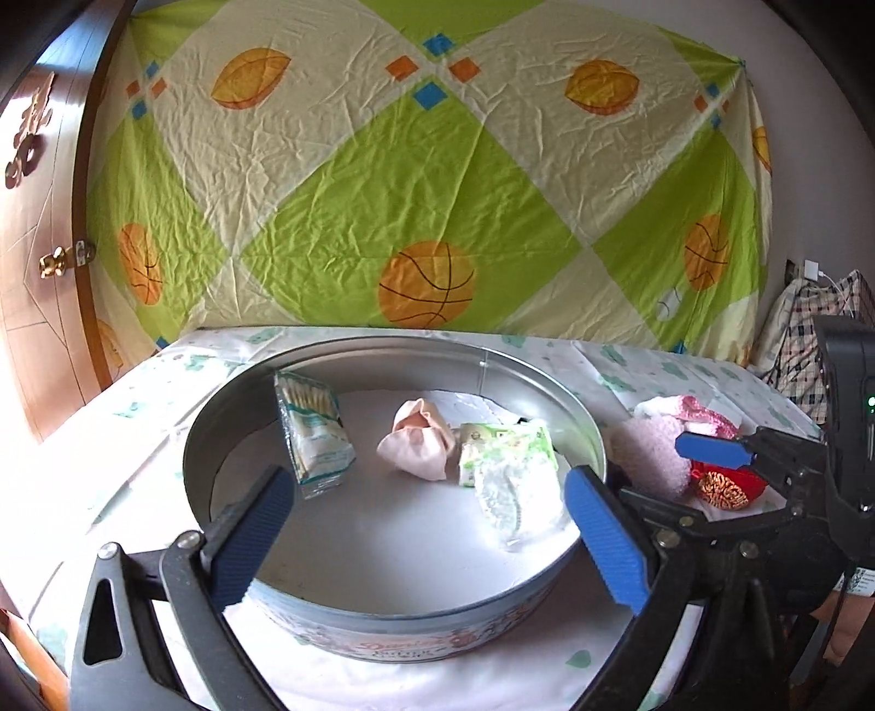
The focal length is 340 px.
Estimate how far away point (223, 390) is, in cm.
20.8
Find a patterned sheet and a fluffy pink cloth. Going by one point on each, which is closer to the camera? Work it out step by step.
Patterned sheet: at (557, 169), depth ≈ 40.0 cm
Fluffy pink cloth: at (420, 440), depth ≈ 22.9 cm
Depths: 22.9 < 40.0
Answer: fluffy pink cloth
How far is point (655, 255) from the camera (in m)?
0.47
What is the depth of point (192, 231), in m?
0.42
